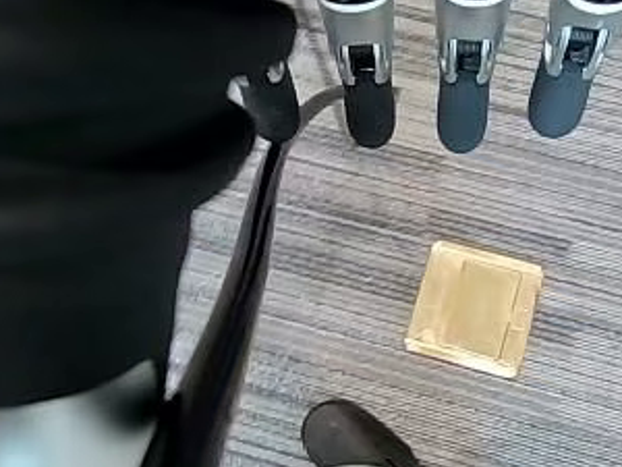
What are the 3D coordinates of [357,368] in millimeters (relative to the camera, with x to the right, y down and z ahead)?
(41, 119, 567)

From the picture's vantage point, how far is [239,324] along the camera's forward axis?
12.0 centimetres

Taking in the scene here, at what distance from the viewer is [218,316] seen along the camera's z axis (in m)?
0.121

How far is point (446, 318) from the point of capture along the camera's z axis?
0.568m

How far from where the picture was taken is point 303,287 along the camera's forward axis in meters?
0.595

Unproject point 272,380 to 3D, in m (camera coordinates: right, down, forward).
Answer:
(-0.033, 0.131, 0.580)

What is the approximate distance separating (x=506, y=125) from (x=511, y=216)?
9.0cm

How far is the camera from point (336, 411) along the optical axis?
1.801ft

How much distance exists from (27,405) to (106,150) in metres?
0.031

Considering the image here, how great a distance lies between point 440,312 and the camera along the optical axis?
571mm

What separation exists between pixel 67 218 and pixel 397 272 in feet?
1.728

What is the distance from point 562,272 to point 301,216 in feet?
0.805

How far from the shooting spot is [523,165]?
60.3 cm

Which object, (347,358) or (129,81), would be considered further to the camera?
(347,358)

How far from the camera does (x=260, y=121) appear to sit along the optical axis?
17.8 centimetres

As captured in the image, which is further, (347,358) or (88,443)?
(347,358)

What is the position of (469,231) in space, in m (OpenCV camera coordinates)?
(0.146, -0.002, 0.591)

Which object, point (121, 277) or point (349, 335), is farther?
point (349, 335)

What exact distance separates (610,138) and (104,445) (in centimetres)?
60.9

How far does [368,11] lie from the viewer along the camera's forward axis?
14.2 cm

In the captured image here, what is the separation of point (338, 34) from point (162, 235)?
89mm
